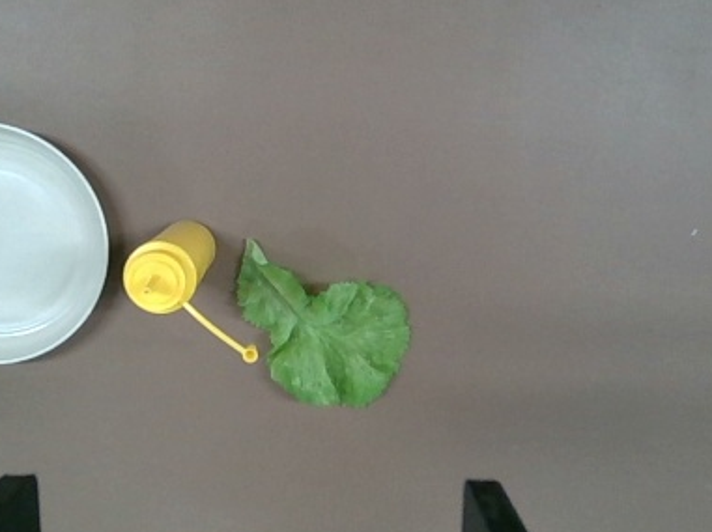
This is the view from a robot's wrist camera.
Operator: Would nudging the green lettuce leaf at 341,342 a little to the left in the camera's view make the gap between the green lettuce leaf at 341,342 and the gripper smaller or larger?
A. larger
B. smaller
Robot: B. smaller
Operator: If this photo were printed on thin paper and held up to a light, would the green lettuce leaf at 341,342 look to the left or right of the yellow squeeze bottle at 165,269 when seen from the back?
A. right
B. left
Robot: B. left
